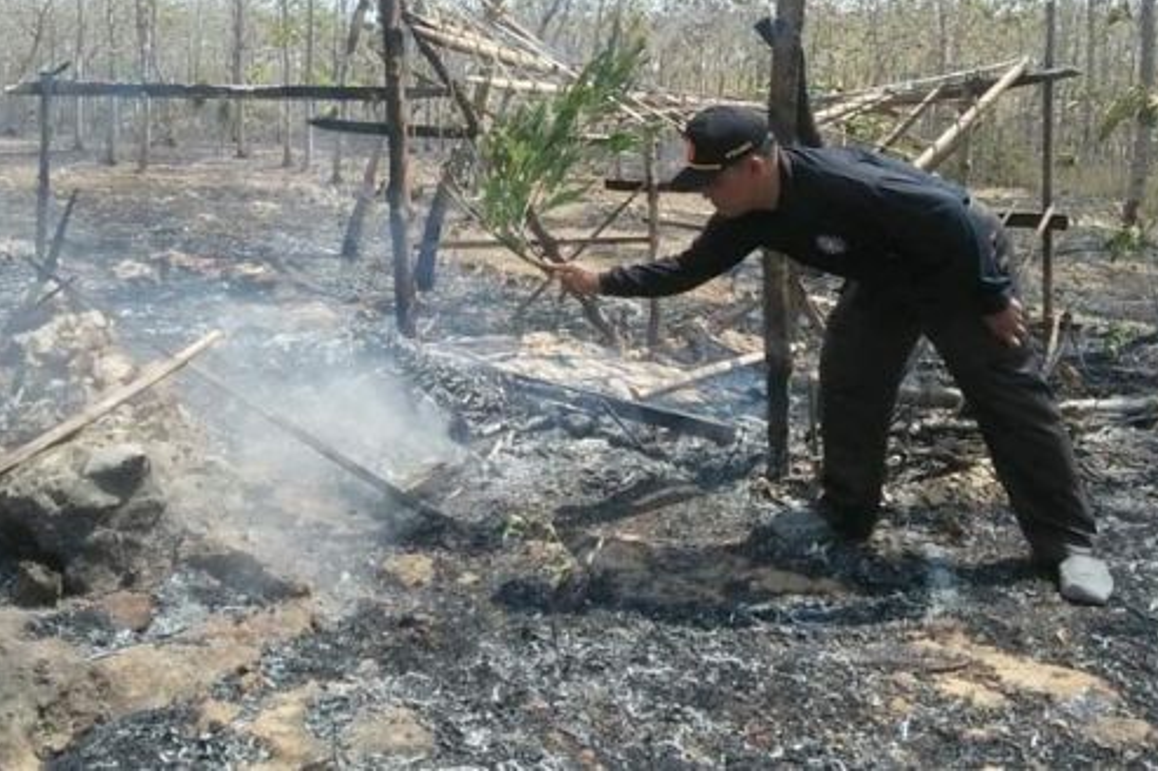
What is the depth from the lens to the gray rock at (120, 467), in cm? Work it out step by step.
Opposite edges: (81, 471), (150, 471)
Real size across the line of sight ≈ 22.4 cm
Size in pixels = 150 - 81 = 69 px
Focal length ≈ 1160 px
Distance = focal length × real size / size in pixels = 1160 × 22.4 / 69 = 376.6 cm
